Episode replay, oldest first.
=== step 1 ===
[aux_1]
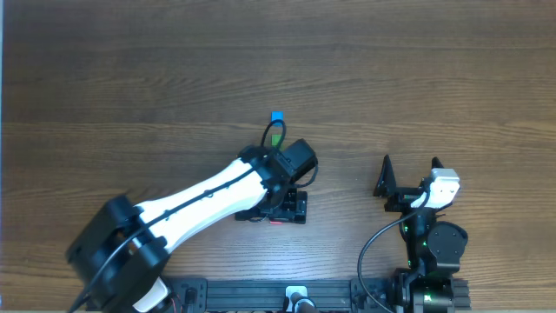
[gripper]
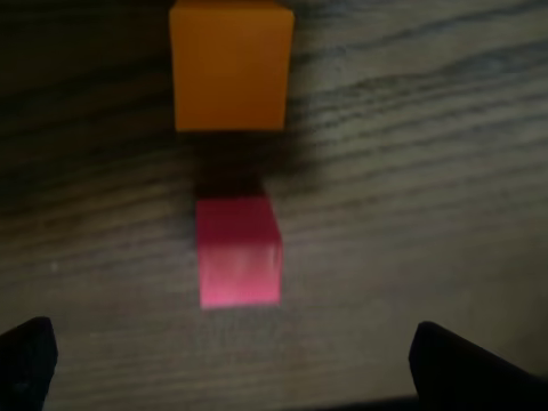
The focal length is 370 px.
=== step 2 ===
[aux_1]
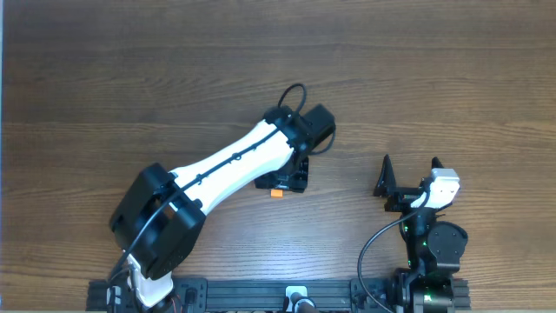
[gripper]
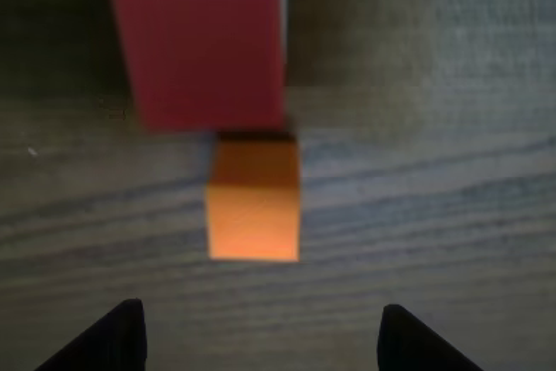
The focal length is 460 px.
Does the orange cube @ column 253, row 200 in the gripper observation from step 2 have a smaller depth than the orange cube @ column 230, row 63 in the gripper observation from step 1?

Nope

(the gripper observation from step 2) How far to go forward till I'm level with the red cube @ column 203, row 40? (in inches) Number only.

0.2

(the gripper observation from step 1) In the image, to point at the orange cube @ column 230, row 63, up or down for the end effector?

up

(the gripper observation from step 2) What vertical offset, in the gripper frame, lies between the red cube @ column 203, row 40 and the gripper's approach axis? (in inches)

up 2.3

